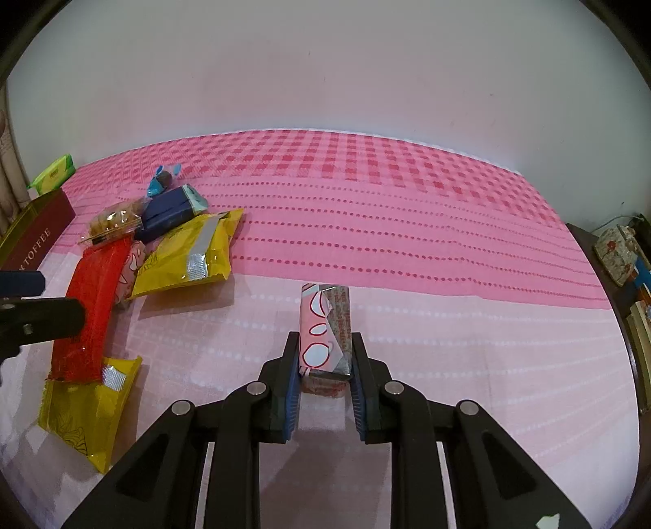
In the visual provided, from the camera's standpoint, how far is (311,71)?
286 mm

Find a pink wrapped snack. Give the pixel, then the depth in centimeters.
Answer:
[324,330], 10.4 centimeters

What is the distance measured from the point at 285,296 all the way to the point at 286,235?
56 mm

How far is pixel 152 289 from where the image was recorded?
0.123 m

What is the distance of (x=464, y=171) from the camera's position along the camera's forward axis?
0.968 ft

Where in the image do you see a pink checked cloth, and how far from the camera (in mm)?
[407,228], 197 mm

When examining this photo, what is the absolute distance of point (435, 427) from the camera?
0.203 feet

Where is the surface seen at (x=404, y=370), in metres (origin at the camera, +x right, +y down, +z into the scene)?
(0.043, 0.051, 0.122)

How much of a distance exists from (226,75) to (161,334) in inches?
15.72

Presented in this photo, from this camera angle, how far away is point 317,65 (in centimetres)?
27.7

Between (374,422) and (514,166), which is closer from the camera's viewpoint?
(374,422)

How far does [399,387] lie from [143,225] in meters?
0.222

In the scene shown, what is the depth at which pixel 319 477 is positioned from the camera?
86mm

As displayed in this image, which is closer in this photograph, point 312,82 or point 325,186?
point 325,186

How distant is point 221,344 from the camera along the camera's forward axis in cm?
12.8

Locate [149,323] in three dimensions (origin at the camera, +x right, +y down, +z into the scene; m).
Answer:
(-0.113, 0.031, 0.131)

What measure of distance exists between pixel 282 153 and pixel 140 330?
0.257 metres

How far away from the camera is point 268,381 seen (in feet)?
0.271
